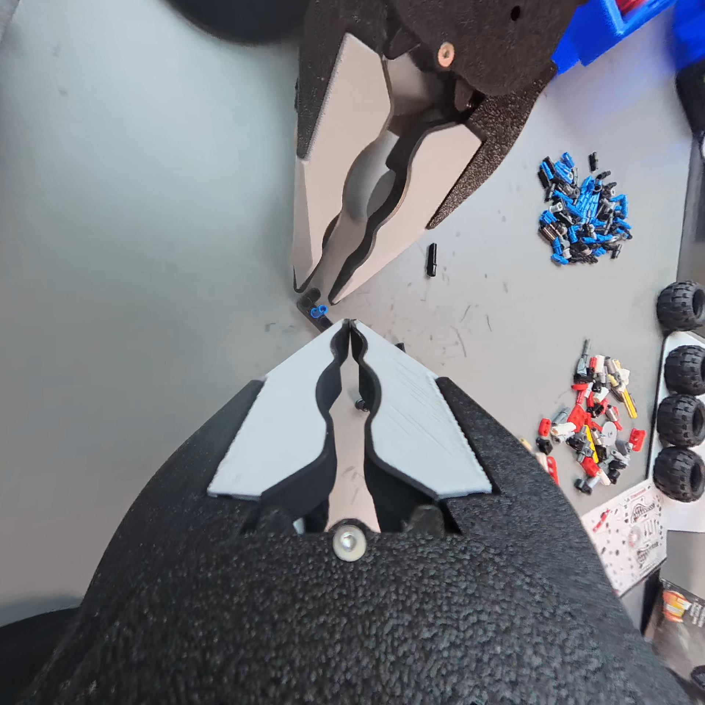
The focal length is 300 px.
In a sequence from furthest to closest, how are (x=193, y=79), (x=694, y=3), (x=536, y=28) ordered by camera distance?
(x=694, y=3)
(x=193, y=79)
(x=536, y=28)

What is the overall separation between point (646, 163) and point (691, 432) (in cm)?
29.4

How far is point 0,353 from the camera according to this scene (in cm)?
12.7

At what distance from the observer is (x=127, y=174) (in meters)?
0.14

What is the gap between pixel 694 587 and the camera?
14.16 inches

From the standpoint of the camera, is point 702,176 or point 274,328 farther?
point 702,176

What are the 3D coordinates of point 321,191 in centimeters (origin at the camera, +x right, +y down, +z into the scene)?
(-1.3, -7.0, 12.9)

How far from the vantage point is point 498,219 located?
0.794ft

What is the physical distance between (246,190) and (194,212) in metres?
0.03

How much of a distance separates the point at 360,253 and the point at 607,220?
291 millimetres

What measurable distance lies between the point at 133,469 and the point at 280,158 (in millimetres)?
187

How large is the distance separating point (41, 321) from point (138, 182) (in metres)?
0.08

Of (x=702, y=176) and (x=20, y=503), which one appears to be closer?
(x=20, y=503)

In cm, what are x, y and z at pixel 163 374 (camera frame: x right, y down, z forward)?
(-9.6, 1.1, 15.1)

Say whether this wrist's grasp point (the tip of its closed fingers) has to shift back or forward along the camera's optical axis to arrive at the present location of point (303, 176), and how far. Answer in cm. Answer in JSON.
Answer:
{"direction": "back", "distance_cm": 2.7}

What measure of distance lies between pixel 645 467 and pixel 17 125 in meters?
0.55

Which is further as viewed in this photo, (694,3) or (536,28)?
(694,3)

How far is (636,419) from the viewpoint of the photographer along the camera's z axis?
315 millimetres

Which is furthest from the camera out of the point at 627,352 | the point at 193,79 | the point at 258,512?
the point at 627,352

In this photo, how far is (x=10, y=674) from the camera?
0.378 ft

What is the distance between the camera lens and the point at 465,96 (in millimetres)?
116

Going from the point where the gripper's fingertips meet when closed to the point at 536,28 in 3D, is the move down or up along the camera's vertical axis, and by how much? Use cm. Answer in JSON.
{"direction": "up", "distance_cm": 9.9}

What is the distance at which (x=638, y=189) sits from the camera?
1.061 ft

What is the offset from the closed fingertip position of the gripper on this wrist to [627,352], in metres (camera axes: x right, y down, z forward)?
(0.290, 0.015, 0.159)

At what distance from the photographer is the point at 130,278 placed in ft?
0.48

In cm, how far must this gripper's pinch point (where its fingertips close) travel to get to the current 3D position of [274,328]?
5.0

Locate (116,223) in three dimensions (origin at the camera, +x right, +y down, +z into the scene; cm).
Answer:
(-11.5, -6.2, 14.4)
